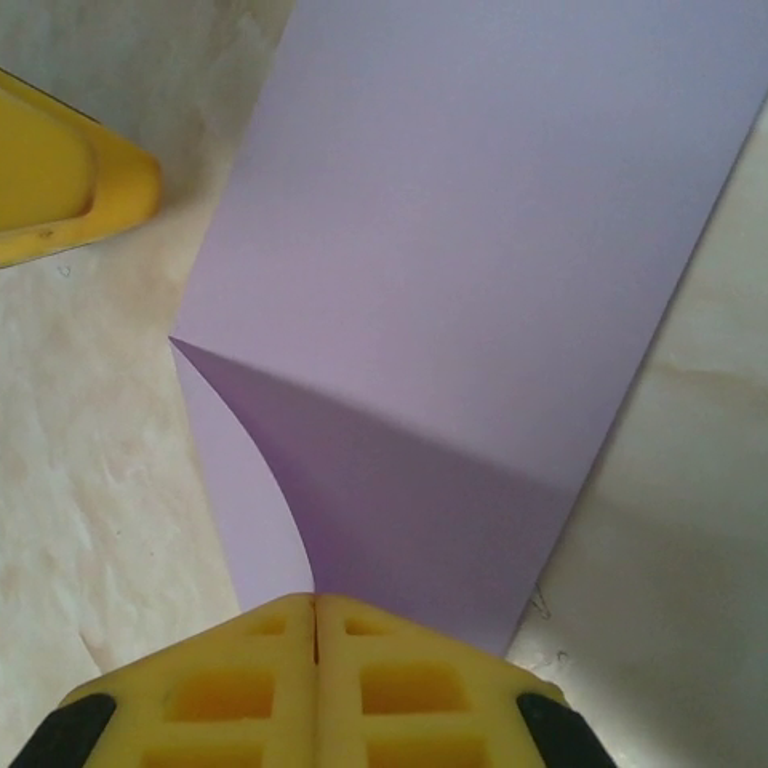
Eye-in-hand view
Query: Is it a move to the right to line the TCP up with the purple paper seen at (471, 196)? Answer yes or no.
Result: yes
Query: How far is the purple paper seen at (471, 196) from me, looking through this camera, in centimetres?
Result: about 13 cm
